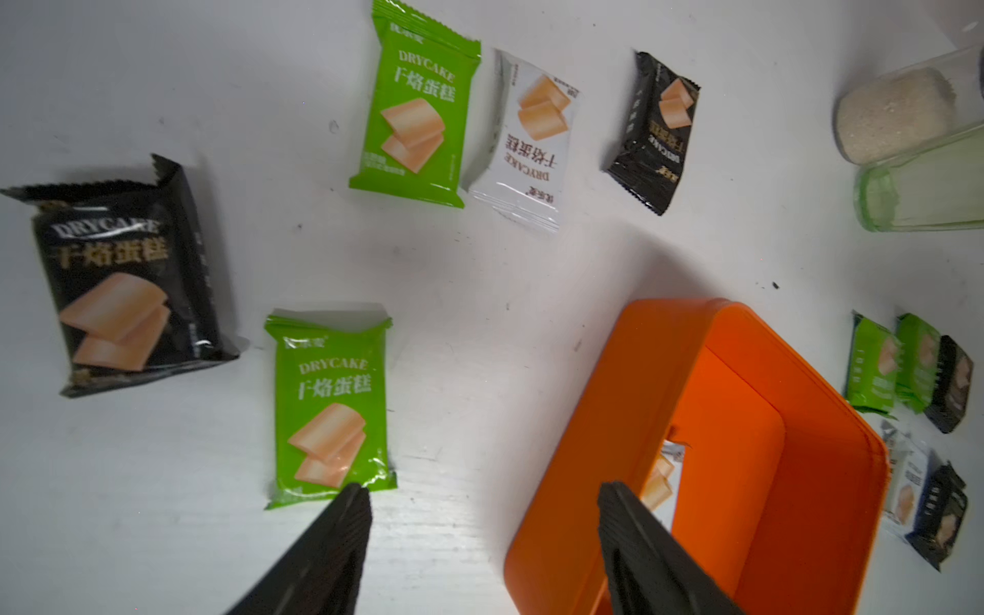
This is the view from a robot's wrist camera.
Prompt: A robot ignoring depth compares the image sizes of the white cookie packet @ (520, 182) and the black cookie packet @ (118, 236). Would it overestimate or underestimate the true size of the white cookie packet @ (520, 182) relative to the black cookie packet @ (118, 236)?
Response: underestimate

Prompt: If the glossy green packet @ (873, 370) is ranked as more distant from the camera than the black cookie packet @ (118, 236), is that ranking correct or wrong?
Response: correct

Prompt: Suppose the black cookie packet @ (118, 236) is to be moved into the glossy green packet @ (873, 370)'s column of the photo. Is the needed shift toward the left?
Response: no

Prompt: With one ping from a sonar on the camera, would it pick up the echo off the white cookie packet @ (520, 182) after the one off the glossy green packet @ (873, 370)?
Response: no

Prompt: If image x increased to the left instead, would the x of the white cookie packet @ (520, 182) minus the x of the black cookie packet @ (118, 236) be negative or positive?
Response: negative

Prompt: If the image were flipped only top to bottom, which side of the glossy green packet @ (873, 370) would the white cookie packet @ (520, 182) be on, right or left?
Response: left

